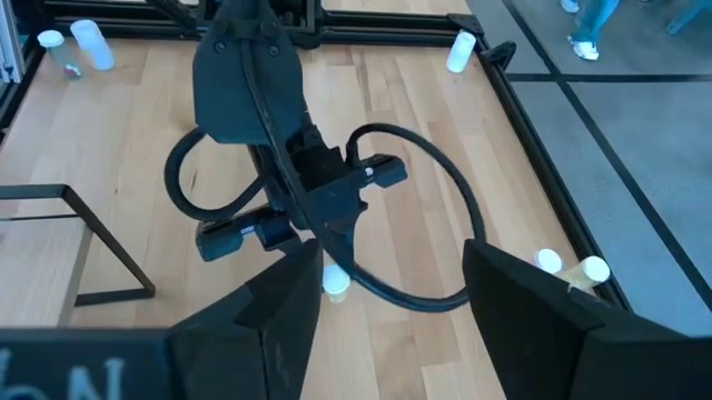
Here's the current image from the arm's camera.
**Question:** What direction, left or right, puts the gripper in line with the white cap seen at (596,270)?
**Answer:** Right

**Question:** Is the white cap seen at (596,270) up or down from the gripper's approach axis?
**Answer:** Down

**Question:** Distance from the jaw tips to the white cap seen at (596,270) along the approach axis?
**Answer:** 23.9 cm

